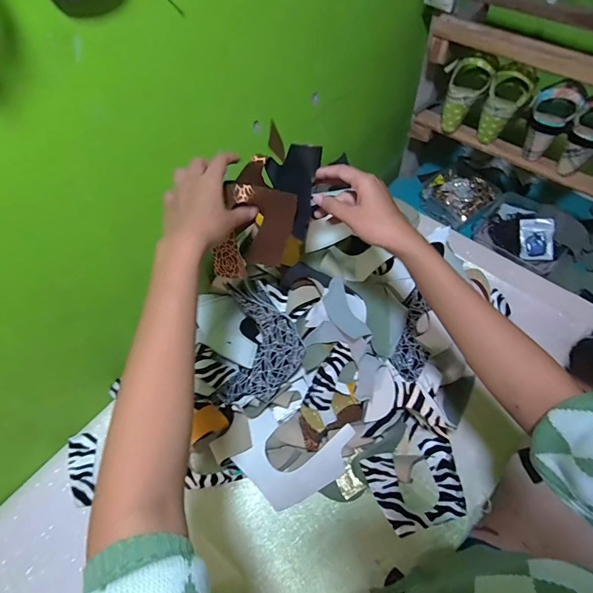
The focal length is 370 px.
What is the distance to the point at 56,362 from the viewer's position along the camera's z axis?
554 mm

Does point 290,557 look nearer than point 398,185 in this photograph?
Yes

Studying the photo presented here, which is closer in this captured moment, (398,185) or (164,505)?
(164,505)

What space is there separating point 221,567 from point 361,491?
24.4 centimetres

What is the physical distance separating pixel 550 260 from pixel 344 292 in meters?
0.596

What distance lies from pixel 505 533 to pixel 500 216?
0.992m

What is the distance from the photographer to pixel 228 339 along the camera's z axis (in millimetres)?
626

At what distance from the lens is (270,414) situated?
61.3 centimetres

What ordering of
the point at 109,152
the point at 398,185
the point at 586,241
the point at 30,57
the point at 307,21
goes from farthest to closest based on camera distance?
the point at 398,185
the point at 586,241
the point at 307,21
the point at 109,152
the point at 30,57

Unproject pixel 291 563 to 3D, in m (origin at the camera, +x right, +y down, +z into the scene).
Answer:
(-0.008, 0.408, 0.565)

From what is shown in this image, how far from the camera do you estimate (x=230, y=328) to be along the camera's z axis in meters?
0.643

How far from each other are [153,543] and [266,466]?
0.386 meters

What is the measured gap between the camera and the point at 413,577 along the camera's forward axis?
353 millimetres

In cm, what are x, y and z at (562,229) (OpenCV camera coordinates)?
(65.6, -16.6, 91.0)

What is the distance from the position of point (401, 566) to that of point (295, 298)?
438 mm

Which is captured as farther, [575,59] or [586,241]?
[586,241]

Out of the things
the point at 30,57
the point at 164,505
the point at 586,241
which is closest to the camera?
the point at 164,505

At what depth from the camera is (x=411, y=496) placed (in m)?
0.597

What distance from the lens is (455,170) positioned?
3.389 ft

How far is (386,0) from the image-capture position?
685mm

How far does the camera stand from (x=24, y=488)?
0.657m

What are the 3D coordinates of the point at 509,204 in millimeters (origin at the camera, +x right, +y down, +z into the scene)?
(574, -248, 996)

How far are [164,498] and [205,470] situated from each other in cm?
44.3
